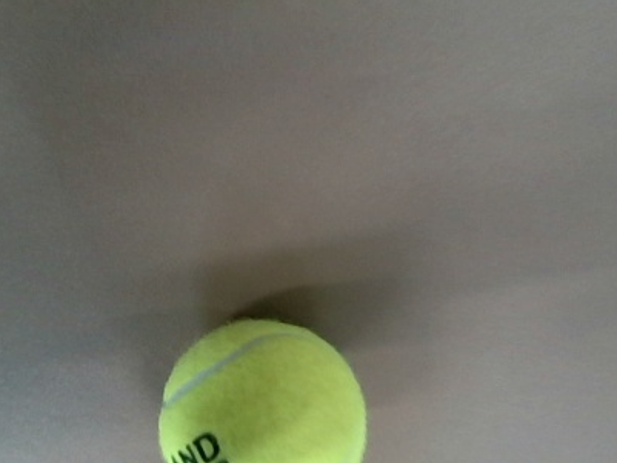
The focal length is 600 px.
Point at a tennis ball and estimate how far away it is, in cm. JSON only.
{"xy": [263, 431], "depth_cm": 16.0}
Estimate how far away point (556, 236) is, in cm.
18.7
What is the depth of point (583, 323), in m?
0.21
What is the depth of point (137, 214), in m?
0.17
